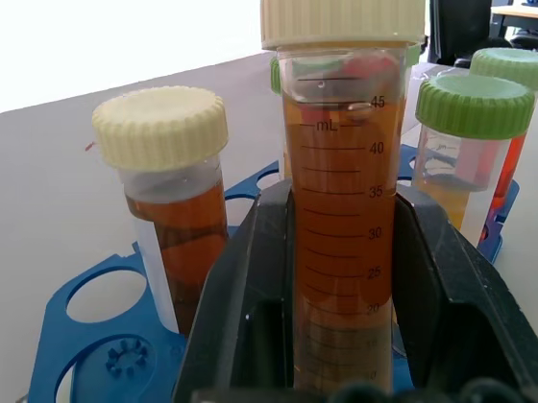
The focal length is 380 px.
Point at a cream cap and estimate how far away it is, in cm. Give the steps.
Pixel: (165, 129)
Edge pixels: (97, 137), (225, 120)
Size in pixels = sqrt((225 - 97)**2 + (137 - 120)**2) = 129 px
True size ~ 3.6 cm
Distance = focal length * true size / size in pixels = 380 * 3.6 / 129 = 10.6 cm
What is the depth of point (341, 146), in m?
0.076
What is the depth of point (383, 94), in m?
0.075
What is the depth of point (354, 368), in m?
0.095
